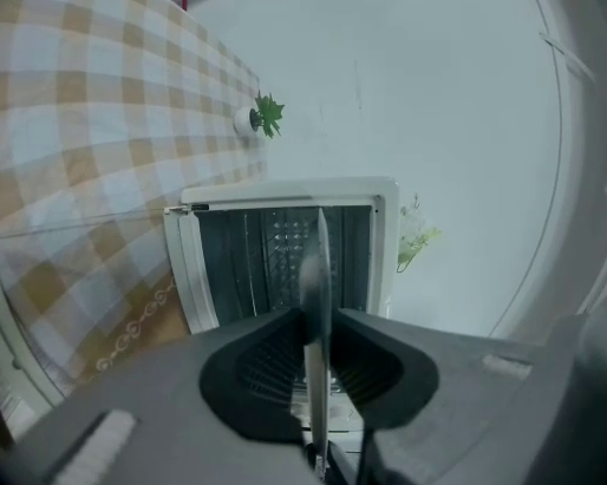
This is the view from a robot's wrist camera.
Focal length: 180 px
[request] Is the camera closer to the oven at column 286, row 191 than to the spot at column 313, row 176?
[reply] yes
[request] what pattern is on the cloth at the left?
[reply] tan and white checks
[request] Depth-wise, the spot at column 177, row 283 or the spot at column 465, row 306: which comes first?
[reply] For the spot at column 177, row 283 versus the spot at column 465, row 306, closer to the camera is the spot at column 177, row 283.
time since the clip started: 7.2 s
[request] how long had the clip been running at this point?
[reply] it had been running for 7.2 seconds.
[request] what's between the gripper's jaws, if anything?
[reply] there's a long, thin, greyish thing with a narrow tip between the jaws.
[request] Tell me how far into the scene the spot at column 406, row 156 sits, measured from the camera. Report lengths in cm.
[reply] Looking through the camera, the spot at column 406, row 156 is about 46.3 centimeters away.
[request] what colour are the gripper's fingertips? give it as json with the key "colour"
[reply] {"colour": "black"}
